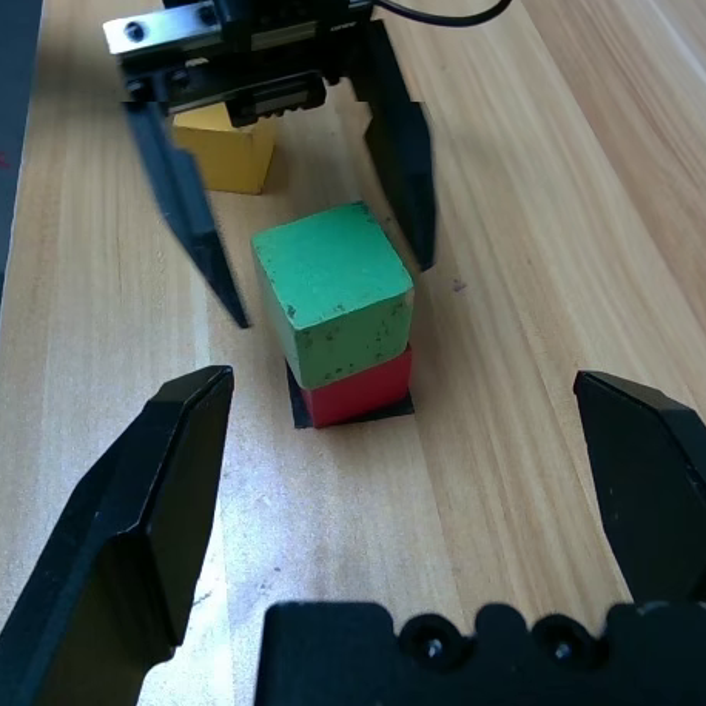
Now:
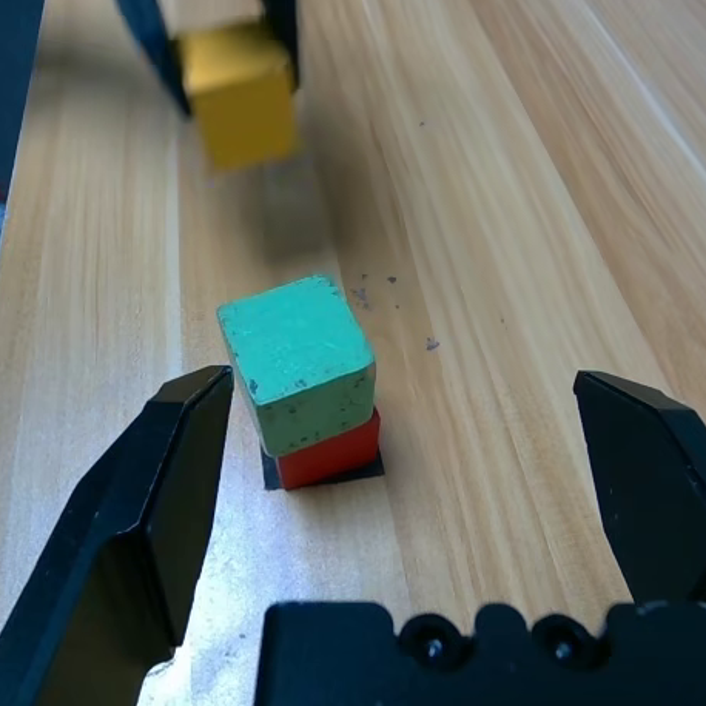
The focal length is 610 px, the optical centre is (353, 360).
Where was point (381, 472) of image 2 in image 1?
[411, 410]
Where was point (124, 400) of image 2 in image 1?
[149, 342]
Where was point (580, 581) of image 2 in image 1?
hidden
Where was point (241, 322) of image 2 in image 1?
[275, 251]
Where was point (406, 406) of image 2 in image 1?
[434, 346]
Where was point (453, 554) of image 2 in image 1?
[486, 489]
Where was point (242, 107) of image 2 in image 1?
hidden
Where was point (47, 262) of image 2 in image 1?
[65, 207]
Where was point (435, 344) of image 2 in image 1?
[462, 285]
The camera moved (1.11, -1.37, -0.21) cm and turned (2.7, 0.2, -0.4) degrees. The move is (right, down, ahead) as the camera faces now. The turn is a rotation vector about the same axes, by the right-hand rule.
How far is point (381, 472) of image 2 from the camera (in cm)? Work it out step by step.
In image 1: (411, 410)
Lens distortion: small
With the camera's turn undone = (411, 410) rotated by (-2.7, -0.2, 0.4) degrees = (409, 439)
Shift in y = 439 − 472 = -33 px
Pixels from centre = 439 − 360 = 79 px
Depth = (focal length × move down − pixels from centre × move ahead) ÷ shift = (610 × (-1.37) − 79 × (-0.21)) ÷ (-33) = (-835.7 − (-16.59)) ÷ (-33) = -819.11 ÷ (-33) = 24.8 cm
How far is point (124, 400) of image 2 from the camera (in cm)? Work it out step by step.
In image 1: (149, 342)
Lens distortion: small
With the camera's turn undone = (149, 342) rotated by (-2.7, -0.2, 0.4) degrees = (147, 369)
Shift in y = 369 − 400 = -31 px
Pixels from centre = 369 − 360 = 9 px
Depth = (focal length × move down − pixels from centre × move ahead) ÷ shift = (610 × (-1.37) − 9 × (-0.21)) ÷ (-31) = (-835.7 − (-1.89)) ÷ (-31) = -833.81 ÷ (-31) = 26.9 cm
